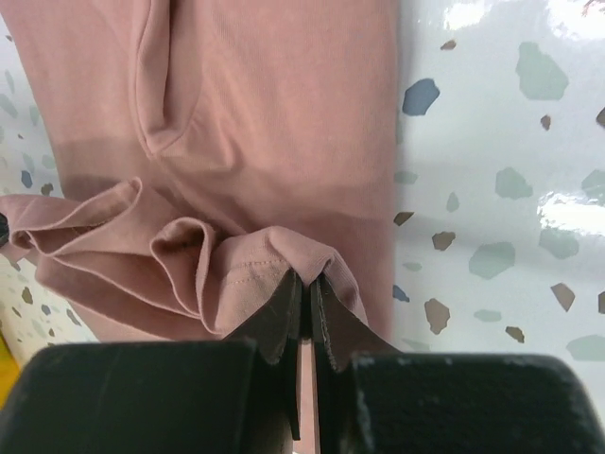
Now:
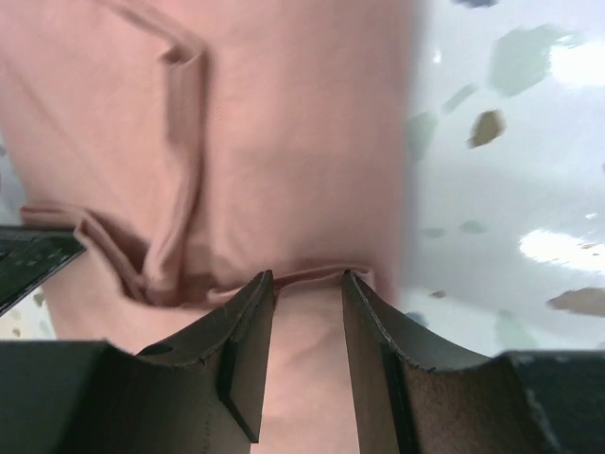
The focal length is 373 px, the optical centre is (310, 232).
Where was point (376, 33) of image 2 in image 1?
out of view
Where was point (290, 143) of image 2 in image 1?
out of view
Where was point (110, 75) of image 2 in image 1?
out of view
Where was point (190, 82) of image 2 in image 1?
out of view
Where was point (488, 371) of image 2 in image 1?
on the gripper
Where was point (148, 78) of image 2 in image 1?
out of view
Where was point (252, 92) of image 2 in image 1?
out of view
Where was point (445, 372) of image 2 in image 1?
on the gripper
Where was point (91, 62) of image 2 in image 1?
out of view
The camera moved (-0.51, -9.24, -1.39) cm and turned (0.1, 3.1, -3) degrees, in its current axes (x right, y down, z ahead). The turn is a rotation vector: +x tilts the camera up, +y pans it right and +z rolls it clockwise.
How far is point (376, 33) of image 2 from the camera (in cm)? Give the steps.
Same point in image 1: out of view, so can't triangulate
Depth by eye ≈ 11.3 cm
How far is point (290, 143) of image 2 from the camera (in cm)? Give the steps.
Same point in image 1: out of view, so can't triangulate
Depth by eye ≈ 13.0 cm
